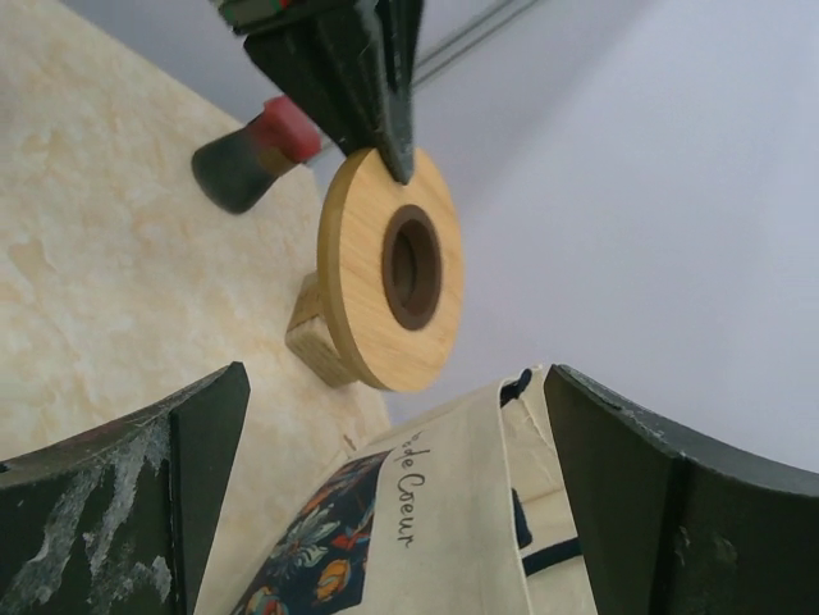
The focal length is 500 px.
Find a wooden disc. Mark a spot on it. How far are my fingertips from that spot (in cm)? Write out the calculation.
Where the fingertips would meet: pixel (396, 380), depth ≈ 14.9 cm
Wooden disc: pixel (399, 326), depth ≈ 23.1 cm
Forward = object depth - fingertip depth = 23.1 - 14.9 = 8.2 cm
Right of the fingertips ≈ -0.1 cm
Down from the fingertips ≈ -1.4 cm
Total distance = √(forward² + right² + down²) = √(8.2² + (-0.1)² + (-1.4)²) = 8.3 cm
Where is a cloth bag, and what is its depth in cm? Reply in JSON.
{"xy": [411, 531], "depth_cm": 30.3}
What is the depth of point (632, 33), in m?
0.68
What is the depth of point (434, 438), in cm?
35.4
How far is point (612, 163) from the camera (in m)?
0.66
